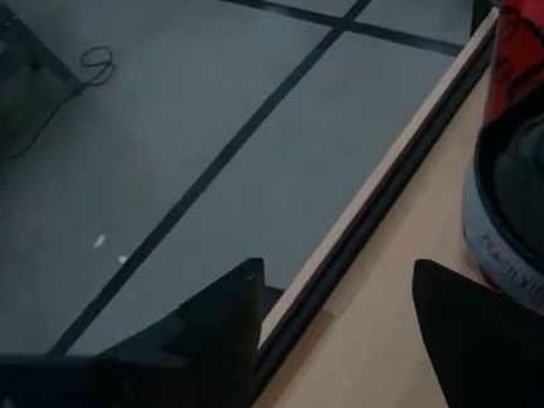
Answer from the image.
So how much further back is the point at (182, 80) than the point at (20, 267), then? Answer in a sentence.
Relative to the point at (20, 267), the point at (182, 80) is further back by 0.3 metres.
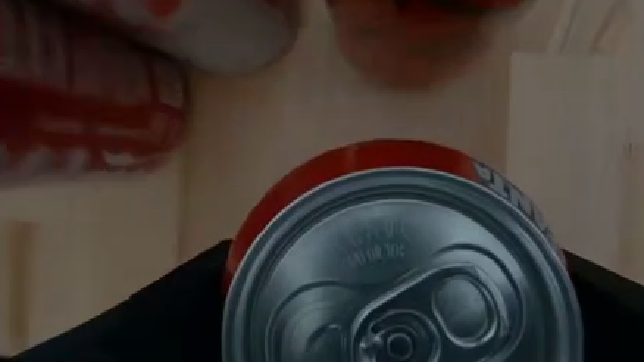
So how much further back is the point at (11, 237) than the point at (46, 159), then? Answer in a sentence.
Relative to the point at (46, 159), the point at (11, 237) is further back by 0.1 metres.
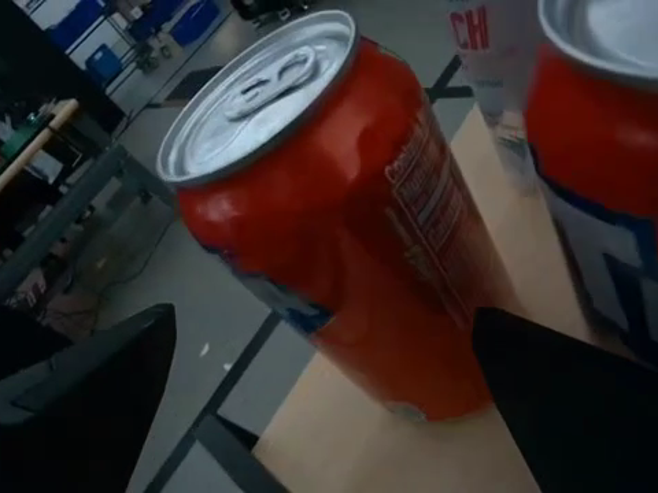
So how much further back is the point at (156, 280) than the point at (200, 400), then? Answer in a sentence.
Relative to the point at (200, 400), the point at (156, 280) is further back by 0.6 metres.
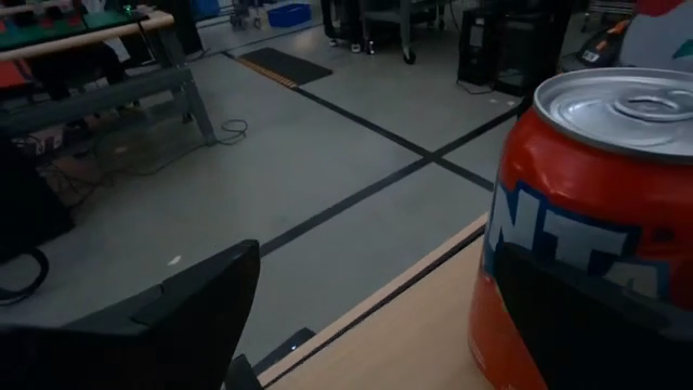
So how much further back is the point at (235, 21) than the point at (275, 317), then? Answer in a sentence.
Relative to the point at (275, 317), the point at (235, 21) is further back by 3.5 metres.
